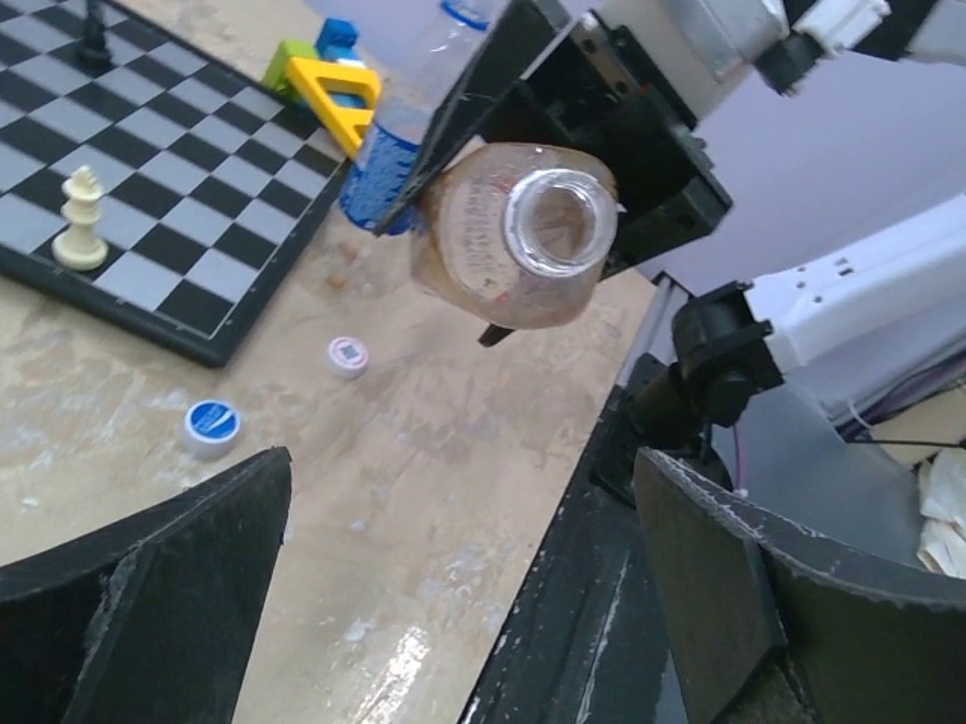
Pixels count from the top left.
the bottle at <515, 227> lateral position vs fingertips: Right by 1.5 cm.
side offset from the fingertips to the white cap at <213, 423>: Left by 14.9 cm.
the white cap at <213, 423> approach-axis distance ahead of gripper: 11.8 cm.
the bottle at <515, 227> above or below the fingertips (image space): Above.
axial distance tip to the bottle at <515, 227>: 6.6 cm.
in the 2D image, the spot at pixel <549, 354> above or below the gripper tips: Above.
